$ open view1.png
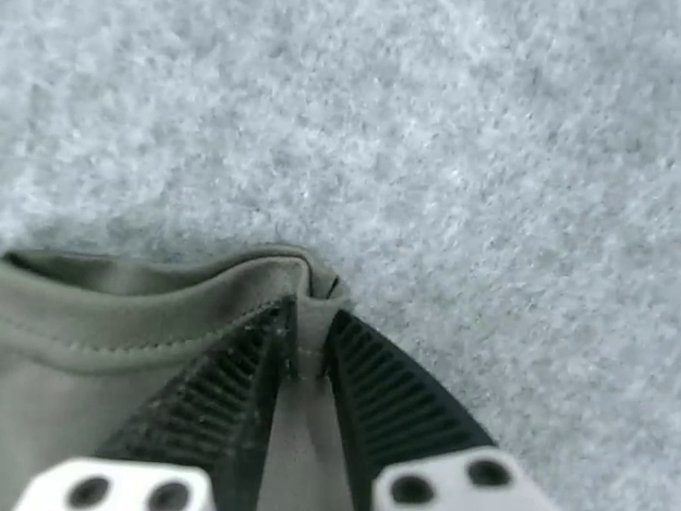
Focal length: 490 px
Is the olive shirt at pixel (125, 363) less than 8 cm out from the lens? No
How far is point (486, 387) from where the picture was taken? Looking through the camera, point (486, 387) is about 13.6 cm away.
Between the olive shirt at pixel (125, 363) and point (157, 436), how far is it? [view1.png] The distance separating point (157, 436) and the olive shirt at pixel (125, 363) is roughly 3.5 cm.
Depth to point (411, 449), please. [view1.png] Point (411, 449) is at a depth of 8.4 cm.
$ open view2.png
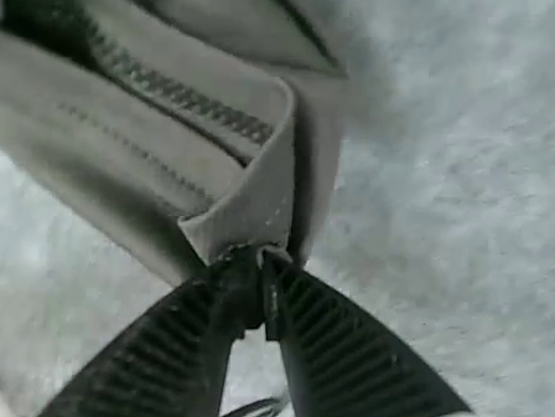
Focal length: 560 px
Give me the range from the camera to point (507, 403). From where the picture was taken, point (507, 403) is about 21.8 cm away.
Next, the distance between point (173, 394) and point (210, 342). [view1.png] In the real scene, point (173, 394) and point (210, 342) are separated by 2.5 cm, point to point.
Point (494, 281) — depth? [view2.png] Along the camera's viewing axis, point (494, 281) is 18.8 cm out.
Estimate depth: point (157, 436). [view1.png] Point (157, 436) has a depth from the camera of 8.5 cm.
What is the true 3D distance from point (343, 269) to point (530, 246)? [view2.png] Point (343, 269) and point (530, 246) are 6.2 cm apart.
